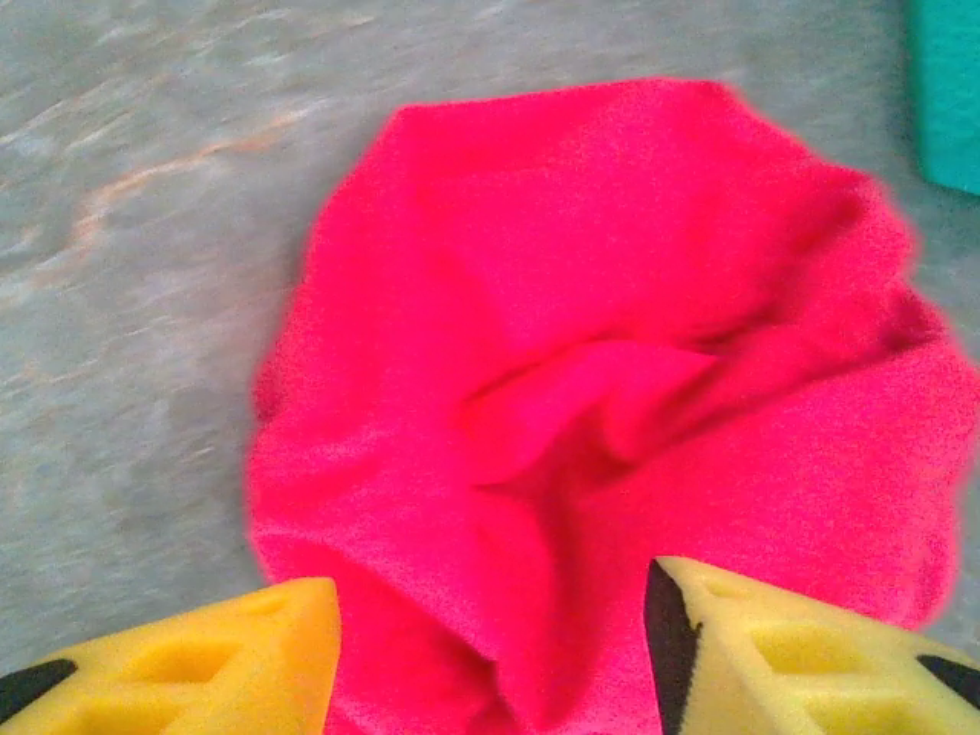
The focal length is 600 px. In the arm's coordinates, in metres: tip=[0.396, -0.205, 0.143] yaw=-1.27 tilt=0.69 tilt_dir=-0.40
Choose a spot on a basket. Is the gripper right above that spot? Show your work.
Basket: at (950, 92)
Going straight down, the gripper lands at: (339, 502)
Gap right in the picture ≈ 0.372 m
Gap up in the picture ≈ 0.214 m
Picture right, in the arm's axes = (cos(yaw), sin(yaw)) = (cos(-1.27), sin(-1.27)) = (0.296, -0.955)
Picture up, in the arm's axes = (-sin(yaw), cos(yaw)) = (0.955, 0.296)
Move = gap right × picture right + gap up × picture up = 0.372 × (0.296, -0.955) + 0.214 × (0.955, 0.296) = (0.314, -0.292) m
New position = tip + move = (0.396, -0.205) + (0.314, -0.292) = (0.710, -0.497) m
Distance to move = √(0.314² + (-0.292)²) = 0.429 m
Lined up (within 0.02 m)? 0.429 ≥ 0.02, so no
